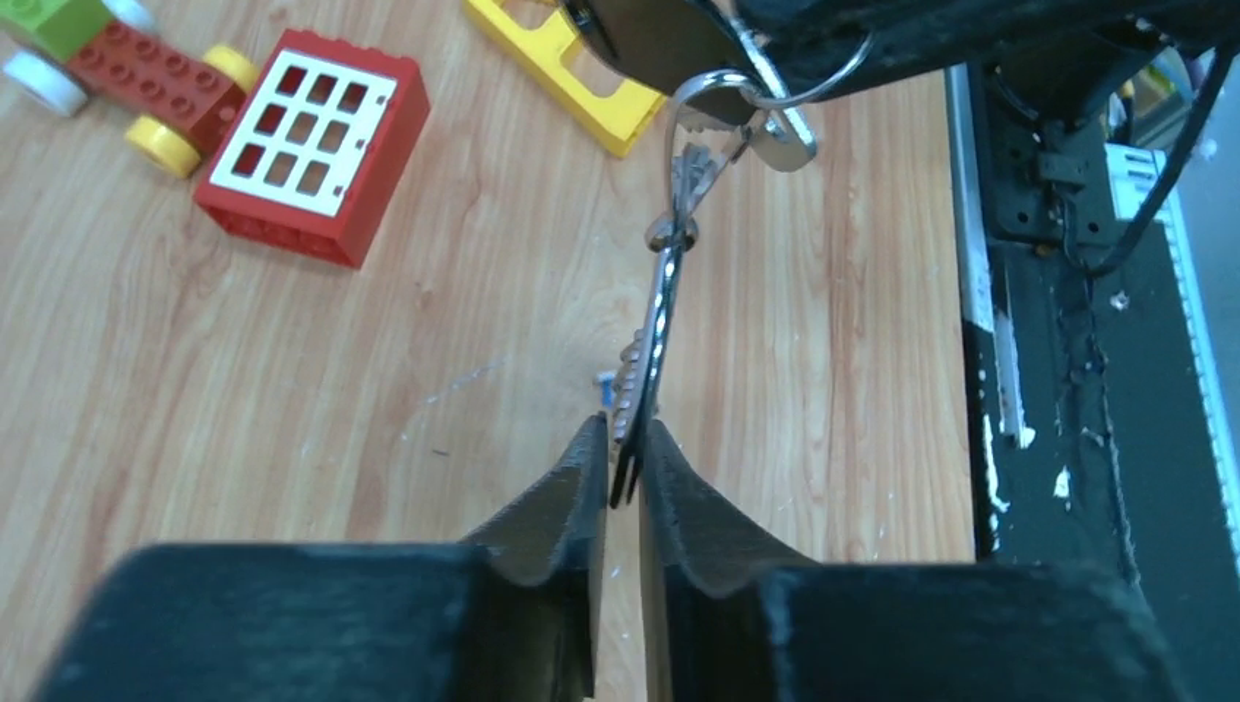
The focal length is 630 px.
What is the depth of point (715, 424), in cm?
28.7
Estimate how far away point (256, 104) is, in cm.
27.5
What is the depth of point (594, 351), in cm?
29.2
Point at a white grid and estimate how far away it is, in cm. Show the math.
Location: (342, 161)
Edge pixels: (250, 106), (362, 160)
Span in pixels = √((362 - 250)² + (160 - 106)²) = 124 px
Physical span ≈ 5.6 cm
Depth = focal length · physical span / span in pixels = 630 · 5.6 / 124 = 28.5 cm
